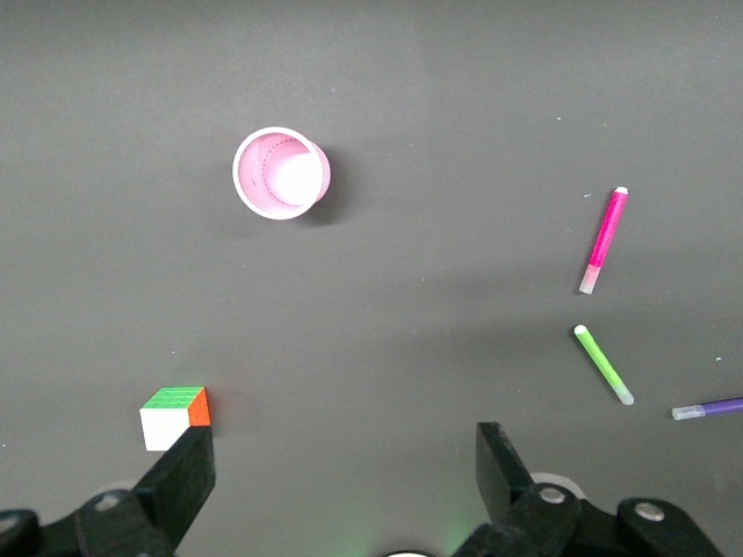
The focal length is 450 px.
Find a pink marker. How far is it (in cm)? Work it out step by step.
Pixel: (618, 202)
Edge pixels: (586, 293), (623, 187)
Apparent span = sqrt((623 - 586)**2 + (293 - 187)**2) = 112 px
Real span ~ 13.4 cm
Depth = focal length * real span / apparent span = 450 * 13.4 / 112 = 53.8 cm
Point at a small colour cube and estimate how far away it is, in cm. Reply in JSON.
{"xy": [177, 409], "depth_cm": 55.9}
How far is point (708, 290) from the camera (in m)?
0.563
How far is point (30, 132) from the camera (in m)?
0.537
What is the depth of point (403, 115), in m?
0.523
